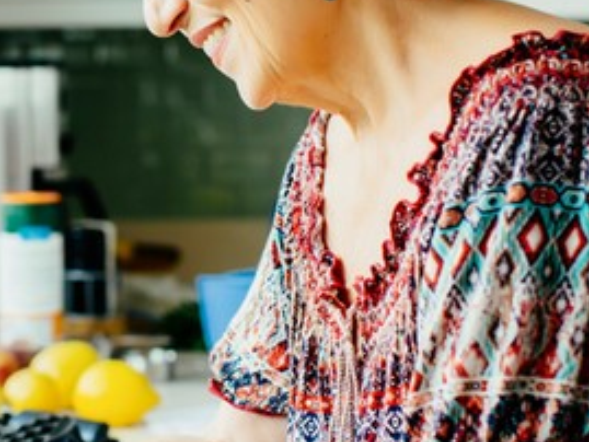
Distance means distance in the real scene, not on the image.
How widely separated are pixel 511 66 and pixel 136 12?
191 centimetres

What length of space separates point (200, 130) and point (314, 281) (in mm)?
2046

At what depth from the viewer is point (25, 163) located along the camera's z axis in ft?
9.28

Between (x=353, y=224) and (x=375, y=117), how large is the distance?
4.0 inches

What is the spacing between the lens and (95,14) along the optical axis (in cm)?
313

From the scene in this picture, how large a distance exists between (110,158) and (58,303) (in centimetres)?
105

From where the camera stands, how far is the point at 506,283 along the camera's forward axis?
1.21 metres

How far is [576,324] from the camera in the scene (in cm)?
120

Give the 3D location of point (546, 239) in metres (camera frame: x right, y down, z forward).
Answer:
(0.17, 0.01, 1.22)

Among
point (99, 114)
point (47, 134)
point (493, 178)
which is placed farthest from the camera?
point (99, 114)

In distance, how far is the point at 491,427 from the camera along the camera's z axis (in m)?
1.20

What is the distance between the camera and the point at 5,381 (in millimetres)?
2346

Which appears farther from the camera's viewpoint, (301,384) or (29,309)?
(29,309)

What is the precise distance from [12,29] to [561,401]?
2.49 meters

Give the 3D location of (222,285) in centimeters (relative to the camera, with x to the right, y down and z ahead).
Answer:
(-10, 9, 234)

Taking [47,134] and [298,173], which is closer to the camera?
[298,173]

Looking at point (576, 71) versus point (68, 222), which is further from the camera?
point (68, 222)

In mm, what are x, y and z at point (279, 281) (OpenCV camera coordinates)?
(-14, 55, 1633)

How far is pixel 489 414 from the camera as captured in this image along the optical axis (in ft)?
3.95

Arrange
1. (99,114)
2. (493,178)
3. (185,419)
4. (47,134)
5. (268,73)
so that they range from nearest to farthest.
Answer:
1. (493,178)
2. (268,73)
3. (185,419)
4. (47,134)
5. (99,114)

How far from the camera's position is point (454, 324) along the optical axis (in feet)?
4.05

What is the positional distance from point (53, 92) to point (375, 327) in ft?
5.02

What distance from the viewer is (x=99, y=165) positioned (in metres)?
3.60
